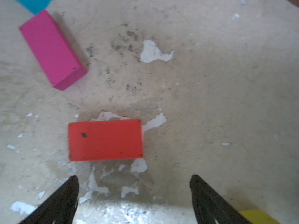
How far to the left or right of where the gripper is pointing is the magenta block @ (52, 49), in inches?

2.6 inches left.

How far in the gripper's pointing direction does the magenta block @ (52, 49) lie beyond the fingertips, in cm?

~5.6 centimetres.

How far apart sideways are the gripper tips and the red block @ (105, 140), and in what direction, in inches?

0.8 inches left.

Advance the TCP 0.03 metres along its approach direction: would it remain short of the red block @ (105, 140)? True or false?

False.

